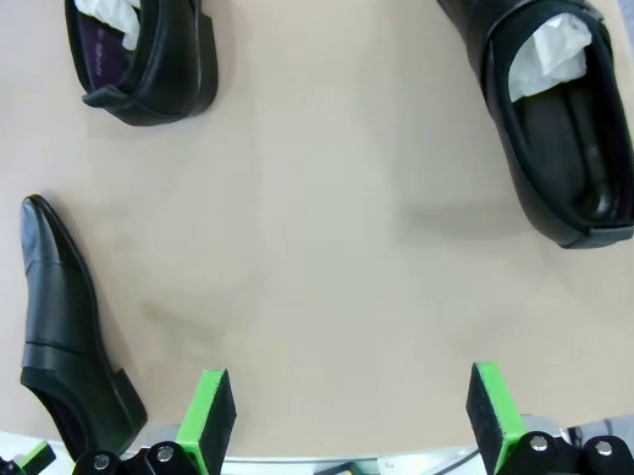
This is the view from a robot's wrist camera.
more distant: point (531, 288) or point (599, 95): point (531, 288)
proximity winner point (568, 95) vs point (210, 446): point (210, 446)
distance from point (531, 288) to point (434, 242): 80mm
